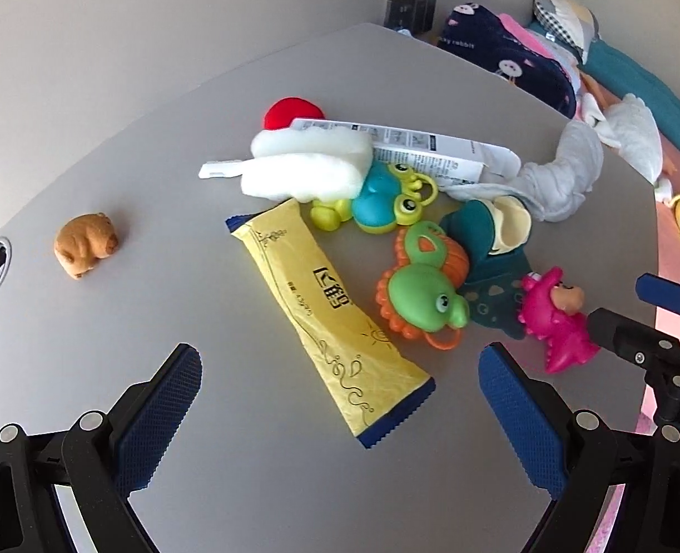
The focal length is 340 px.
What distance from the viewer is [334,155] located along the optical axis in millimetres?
194

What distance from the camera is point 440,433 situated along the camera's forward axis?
16.1cm

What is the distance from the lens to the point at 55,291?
17.5 centimetres

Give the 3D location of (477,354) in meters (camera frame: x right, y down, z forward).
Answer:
(0.080, 0.046, 0.185)

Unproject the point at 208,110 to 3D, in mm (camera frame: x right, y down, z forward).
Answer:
(-124, -153, 277)

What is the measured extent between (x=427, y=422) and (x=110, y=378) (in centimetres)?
17.5

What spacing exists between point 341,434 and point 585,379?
0.164 m

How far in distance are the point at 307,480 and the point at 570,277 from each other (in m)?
0.226

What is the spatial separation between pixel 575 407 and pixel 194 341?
0.767ft

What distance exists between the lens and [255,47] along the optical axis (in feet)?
1.051

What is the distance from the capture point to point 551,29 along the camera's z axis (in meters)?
1.137

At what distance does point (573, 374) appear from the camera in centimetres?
18.1

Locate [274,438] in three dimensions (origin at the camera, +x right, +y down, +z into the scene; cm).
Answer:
(-3.2, 8.0, 15.4)

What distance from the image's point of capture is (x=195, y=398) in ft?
0.520

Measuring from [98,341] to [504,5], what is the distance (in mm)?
1401

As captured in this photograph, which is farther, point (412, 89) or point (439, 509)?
point (412, 89)

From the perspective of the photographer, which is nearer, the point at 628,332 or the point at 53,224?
the point at 628,332

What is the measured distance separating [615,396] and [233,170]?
307mm

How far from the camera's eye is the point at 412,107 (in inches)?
11.93

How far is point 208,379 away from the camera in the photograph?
0.541 feet

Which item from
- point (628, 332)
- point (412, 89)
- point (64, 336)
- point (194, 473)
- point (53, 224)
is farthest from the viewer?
point (412, 89)

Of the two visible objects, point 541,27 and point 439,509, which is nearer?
point 439,509

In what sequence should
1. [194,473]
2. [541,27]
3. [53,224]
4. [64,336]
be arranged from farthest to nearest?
[541,27] → [53,224] → [64,336] → [194,473]
